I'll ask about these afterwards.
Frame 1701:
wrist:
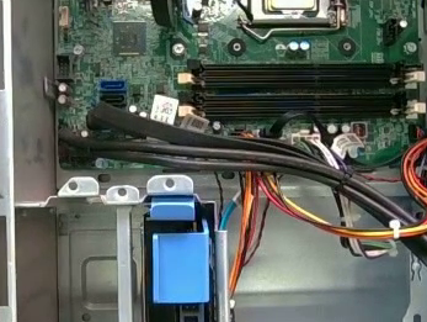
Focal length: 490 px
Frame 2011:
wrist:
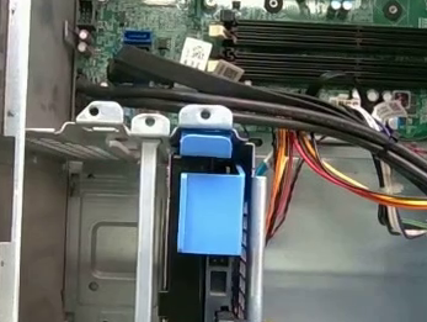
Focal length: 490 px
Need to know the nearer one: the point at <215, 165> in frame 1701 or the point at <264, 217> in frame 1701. point at <215, 165> in frame 1701
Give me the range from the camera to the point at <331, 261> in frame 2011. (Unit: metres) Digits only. 0.314
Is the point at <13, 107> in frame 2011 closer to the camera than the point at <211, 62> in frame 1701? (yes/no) Yes
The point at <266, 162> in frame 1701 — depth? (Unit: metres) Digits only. 0.261
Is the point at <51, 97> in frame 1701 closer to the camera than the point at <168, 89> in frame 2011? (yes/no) No
